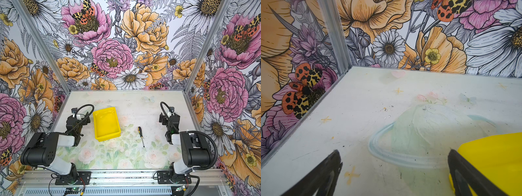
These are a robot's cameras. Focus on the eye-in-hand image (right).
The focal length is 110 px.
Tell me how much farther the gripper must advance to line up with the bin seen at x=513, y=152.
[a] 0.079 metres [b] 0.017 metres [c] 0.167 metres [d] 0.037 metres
[d]
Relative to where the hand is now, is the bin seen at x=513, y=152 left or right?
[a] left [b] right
[b]
